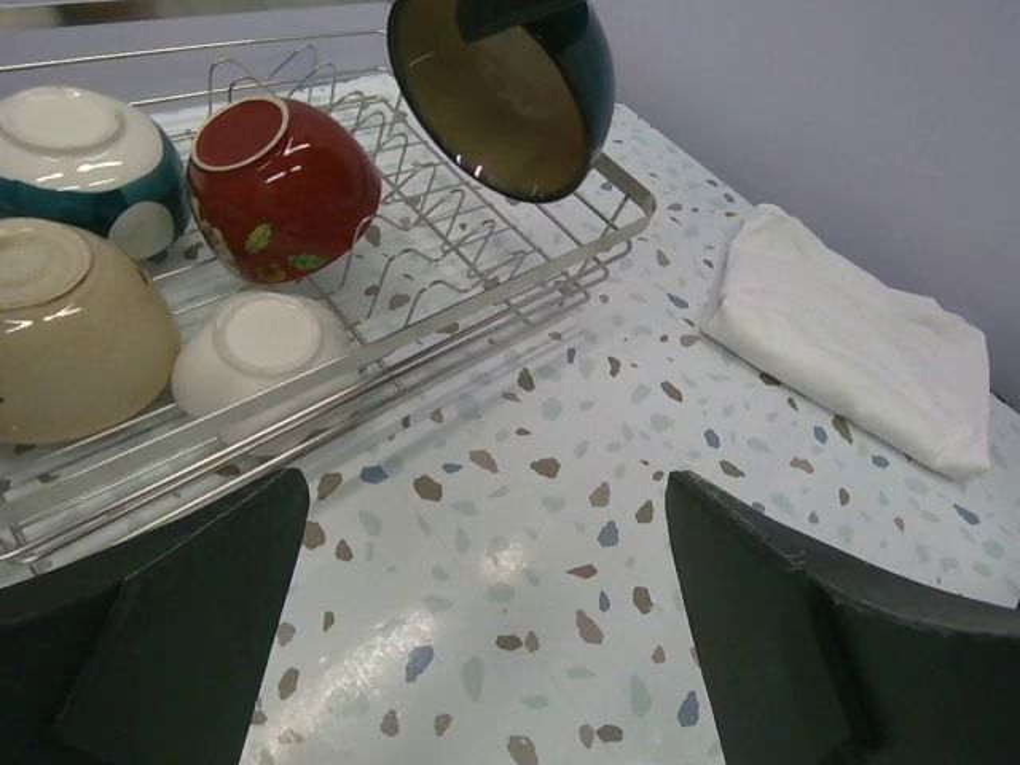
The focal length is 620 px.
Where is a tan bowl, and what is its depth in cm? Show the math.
Pixel: (90, 341)
Opposite edges: (90, 235), (90, 434)
Size in pixels = 434 − 235 = 199 px
True size ≈ 9.7 cm
Depth = focal length × true size / size in pixels = 620 × 9.7 / 199 = 30.2 cm
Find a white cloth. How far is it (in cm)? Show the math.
Pixel: (898, 365)
Opposite edges: (727, 264), (986, 417)
Size in pixels = √((986 − 727)² + (417 − 264)²) = 301 px
True size ≈ 24.6 cm
Depth = focal length × true size / size in pixels = 620 × 24.6 / 301 = 50.7 cm
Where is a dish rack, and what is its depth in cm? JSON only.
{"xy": [458, 270], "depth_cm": 48.5}
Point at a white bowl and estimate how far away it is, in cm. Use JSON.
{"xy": [263, 338], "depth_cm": 31.7}
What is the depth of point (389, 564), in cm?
33.3
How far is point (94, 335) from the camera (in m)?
0.286
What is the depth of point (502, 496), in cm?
37.6
